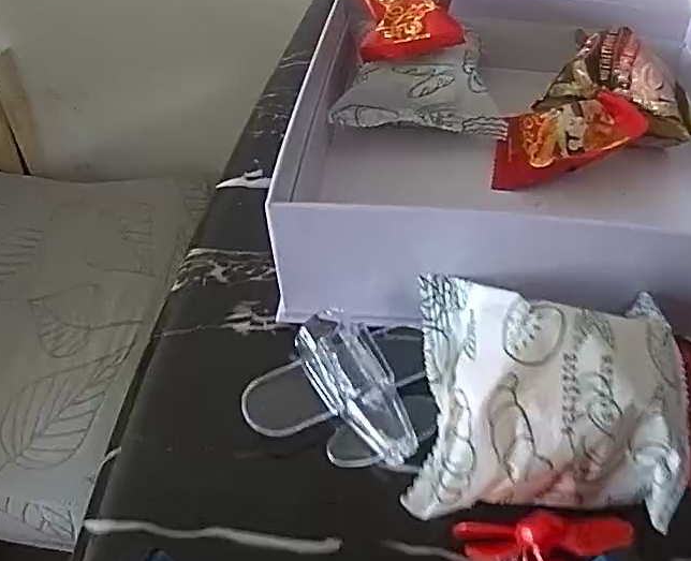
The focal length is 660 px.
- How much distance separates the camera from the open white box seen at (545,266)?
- 9.1 in.
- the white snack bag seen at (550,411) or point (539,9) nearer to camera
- The white snack bag seen at (550,411).
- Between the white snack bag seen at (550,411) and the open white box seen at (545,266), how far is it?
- 2.5 in.
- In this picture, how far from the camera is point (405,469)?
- 8.6 in.
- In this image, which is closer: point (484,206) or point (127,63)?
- Point (484,206).
